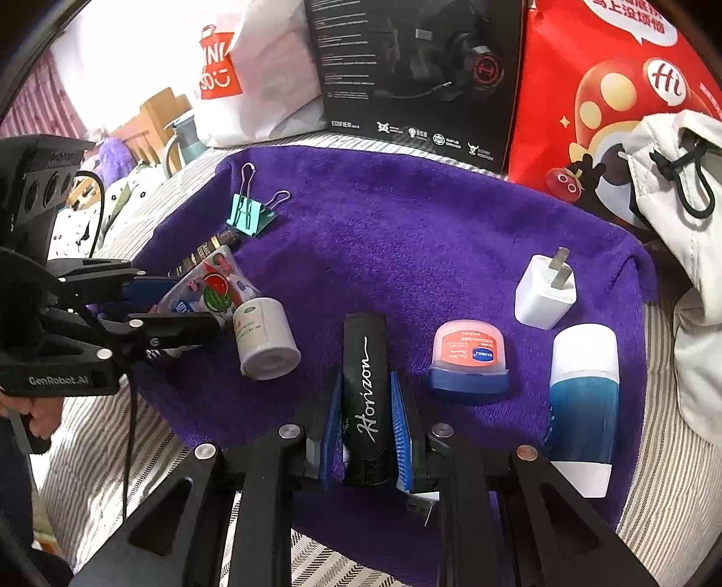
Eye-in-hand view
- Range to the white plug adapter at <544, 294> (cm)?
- Around 11.2 cm.
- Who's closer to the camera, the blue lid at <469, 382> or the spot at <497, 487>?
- I'd say the spot at <497, 487>.
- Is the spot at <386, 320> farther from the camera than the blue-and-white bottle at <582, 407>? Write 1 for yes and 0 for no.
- 1
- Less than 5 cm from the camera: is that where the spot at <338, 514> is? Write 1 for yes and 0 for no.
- 0
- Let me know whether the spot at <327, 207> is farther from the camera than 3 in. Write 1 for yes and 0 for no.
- 1
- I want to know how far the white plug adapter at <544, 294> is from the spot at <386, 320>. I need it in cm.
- About 8.1 cm.
